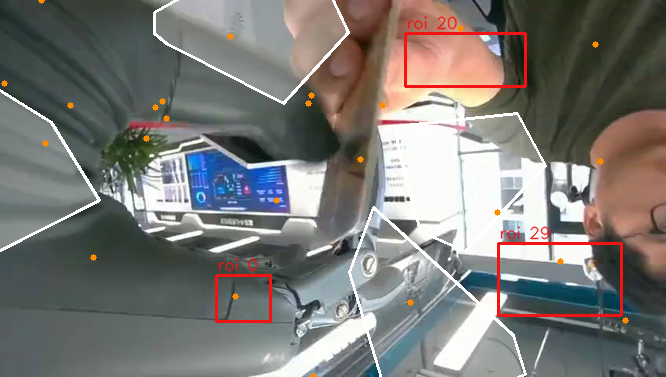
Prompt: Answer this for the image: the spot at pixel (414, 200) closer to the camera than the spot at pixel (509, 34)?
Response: No.

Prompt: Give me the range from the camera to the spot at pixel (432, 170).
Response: About 4.96 m.

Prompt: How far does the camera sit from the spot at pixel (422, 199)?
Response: About 5.13 m.

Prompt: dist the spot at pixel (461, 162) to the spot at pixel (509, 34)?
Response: About 5.04 m.

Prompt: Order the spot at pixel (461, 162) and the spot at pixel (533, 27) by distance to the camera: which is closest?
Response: The spot at pixel (533, 27).

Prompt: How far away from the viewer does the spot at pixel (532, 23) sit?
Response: About 0.58 m.

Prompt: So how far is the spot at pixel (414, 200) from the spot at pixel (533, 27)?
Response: About 4.74 m.

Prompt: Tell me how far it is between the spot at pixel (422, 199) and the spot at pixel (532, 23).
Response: About 4.68 m.

